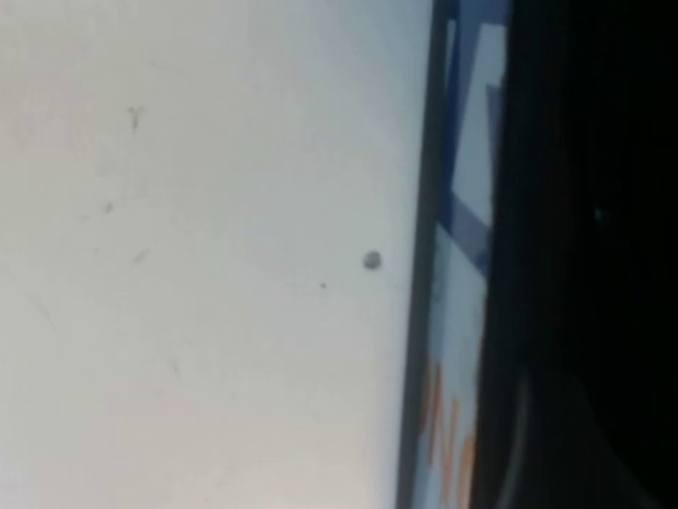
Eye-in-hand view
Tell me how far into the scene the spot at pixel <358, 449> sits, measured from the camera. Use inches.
Close to 6.2 in.
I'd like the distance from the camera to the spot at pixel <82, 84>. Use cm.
Approximately 13.7 cm.
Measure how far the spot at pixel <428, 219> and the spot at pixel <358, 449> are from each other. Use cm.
4.6 cm or so.
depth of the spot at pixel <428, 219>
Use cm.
Close to 14.6 cm.
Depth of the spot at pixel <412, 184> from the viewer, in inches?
That's 5.6 in.
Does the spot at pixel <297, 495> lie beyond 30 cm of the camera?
nope
